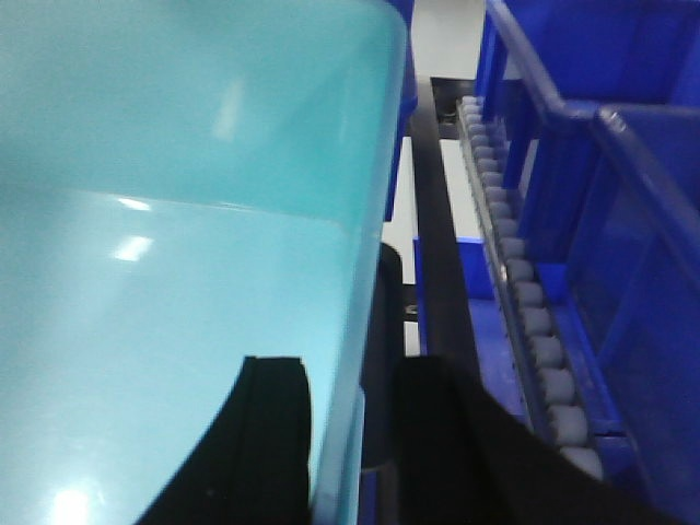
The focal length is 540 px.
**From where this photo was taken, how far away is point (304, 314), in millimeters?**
221 millimeters

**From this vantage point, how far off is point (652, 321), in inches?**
13.5 inches

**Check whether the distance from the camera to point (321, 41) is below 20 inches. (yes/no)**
yes

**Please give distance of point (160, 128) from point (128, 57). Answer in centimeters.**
3.1 centimeters

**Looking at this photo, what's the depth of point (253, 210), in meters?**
0.234 meters

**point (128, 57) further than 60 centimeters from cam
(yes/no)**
no

